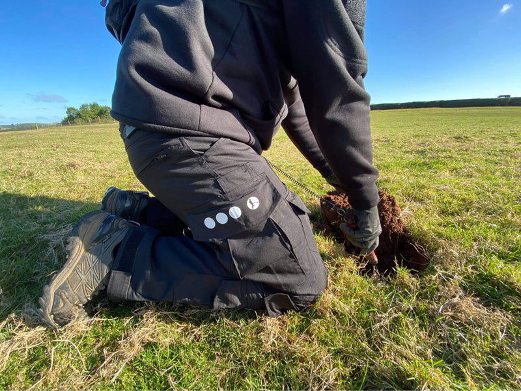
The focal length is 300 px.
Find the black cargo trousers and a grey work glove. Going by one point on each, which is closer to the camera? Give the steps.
Black cargo trousers: at (221, 231), depth ≈ 64.1 cm
Grey work glove: at (364, 230), depth ≈ 76.7 cm
Comparison: 64.1 < 76.7
Closer: black cargo trousers
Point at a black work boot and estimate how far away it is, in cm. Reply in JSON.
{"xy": [83, 267], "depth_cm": 67.0}
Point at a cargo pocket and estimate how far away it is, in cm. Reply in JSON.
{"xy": [249, 233], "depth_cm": 64.9}
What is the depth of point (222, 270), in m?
0.682
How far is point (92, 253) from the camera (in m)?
0.685
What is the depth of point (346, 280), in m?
0.767
